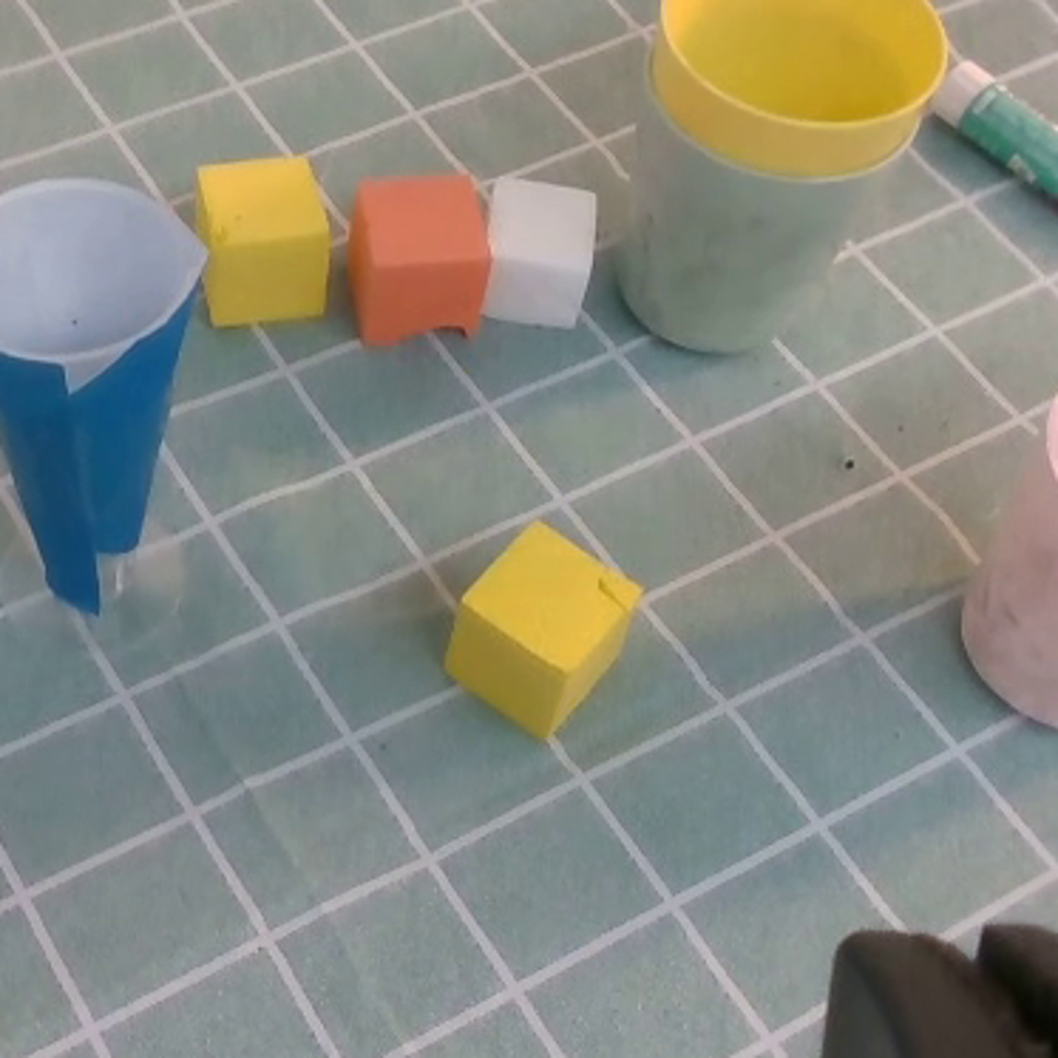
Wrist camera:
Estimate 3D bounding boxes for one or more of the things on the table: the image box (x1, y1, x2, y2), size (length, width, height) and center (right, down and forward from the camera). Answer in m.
1. yellow cube: [445, 522, 644, 737], [0.039, 0.036, 0.040], [0.003, 0.032, 0.465] m
2. green cup: [616, 77, 908, 355], [0.069, 0.021, 0.082], [0.054, -0.077, 0.529] m
3. orange cube: [349, 173, 491, 346], [0.040, 0.035, 0.043], [-0.038, -0.078, 0.536] m
4. white cube: [482, 179, 598, 329], [0.033, 0.033, 0.036], [0.000, -0.082, 0.551] m

